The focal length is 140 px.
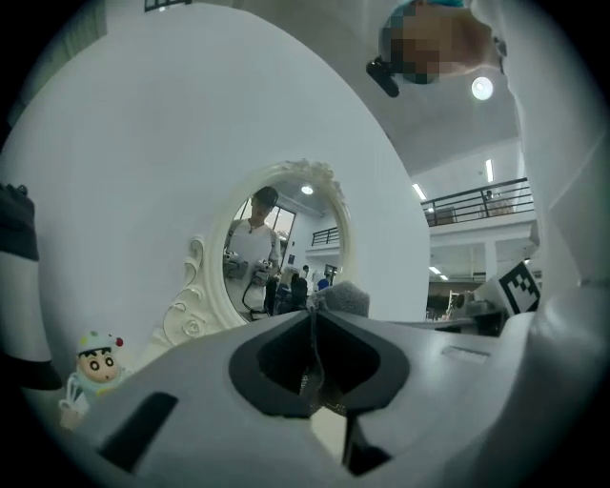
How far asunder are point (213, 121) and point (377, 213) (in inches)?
35.38

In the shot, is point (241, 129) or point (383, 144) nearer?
point (241, 129)

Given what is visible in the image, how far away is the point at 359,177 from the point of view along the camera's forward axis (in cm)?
74.0

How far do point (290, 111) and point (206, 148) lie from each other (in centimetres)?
42.4

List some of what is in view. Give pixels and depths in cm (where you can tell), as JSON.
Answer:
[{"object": "cloth", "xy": [343, 296], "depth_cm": 11.6}, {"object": "mirror", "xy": [284, 251]}]

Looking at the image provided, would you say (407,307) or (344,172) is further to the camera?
(407,307)

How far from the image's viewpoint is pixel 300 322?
0.090 metres

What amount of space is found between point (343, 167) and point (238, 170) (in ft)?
1.647

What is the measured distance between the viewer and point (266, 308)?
45.6 cm

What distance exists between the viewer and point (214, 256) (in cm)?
35.0

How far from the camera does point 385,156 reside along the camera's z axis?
3.380 ft

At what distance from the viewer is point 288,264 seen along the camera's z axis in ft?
1.728

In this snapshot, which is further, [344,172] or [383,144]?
[383,144]

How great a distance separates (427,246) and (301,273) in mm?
1737

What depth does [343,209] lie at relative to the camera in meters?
0.602

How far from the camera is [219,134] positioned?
1.201 ft

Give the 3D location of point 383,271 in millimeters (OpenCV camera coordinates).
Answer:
(443, 175, 781)

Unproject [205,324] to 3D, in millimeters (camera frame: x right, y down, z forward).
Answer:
(-274, 222, 305)
